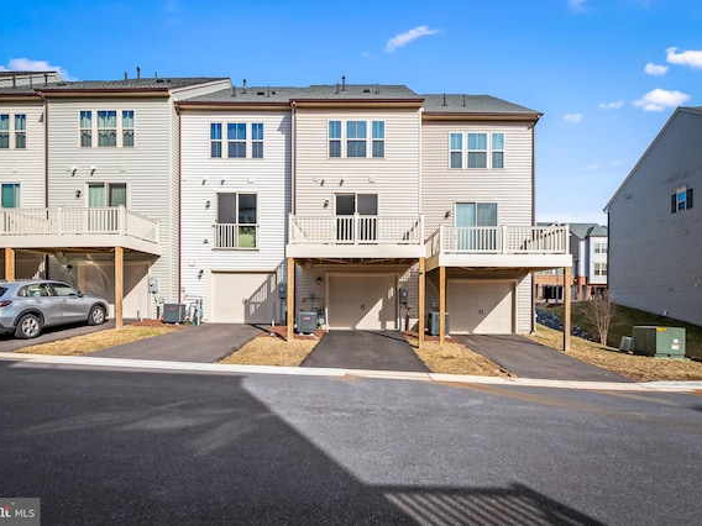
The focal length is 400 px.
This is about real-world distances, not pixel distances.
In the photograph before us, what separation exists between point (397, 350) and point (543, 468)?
25.3 ft

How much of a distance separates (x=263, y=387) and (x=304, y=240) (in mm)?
6414

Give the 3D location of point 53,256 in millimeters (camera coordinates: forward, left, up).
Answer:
(16243, 12191, 277)

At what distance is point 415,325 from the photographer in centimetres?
1586

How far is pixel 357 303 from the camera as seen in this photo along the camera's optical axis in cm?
1603

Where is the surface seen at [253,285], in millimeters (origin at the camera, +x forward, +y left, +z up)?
(16503, 4037, -953)

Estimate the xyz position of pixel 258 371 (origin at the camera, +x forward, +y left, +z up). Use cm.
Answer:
(890, 207, -243)

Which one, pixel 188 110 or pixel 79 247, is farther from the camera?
pixel 188 110

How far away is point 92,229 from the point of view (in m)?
14.0

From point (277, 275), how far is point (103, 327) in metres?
6.33

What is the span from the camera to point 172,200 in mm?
16072

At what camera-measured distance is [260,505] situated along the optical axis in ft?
11.0

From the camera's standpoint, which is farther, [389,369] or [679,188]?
[679,188]

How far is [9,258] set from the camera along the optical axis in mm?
13627

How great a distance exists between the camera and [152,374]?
324 inches

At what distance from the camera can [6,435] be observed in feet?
15.4

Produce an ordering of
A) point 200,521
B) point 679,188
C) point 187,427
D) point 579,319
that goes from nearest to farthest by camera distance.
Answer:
point 200,521, point 187,427, point 679,188, point 579,319

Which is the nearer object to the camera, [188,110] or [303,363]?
[303,363]

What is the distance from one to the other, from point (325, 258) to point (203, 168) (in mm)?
7371

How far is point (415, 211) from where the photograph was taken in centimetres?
1589

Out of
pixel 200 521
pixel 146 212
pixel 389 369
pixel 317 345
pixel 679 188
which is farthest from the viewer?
pixel 679 188

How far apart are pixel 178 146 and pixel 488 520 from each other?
56.1 ft

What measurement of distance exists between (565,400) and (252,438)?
18.8ft
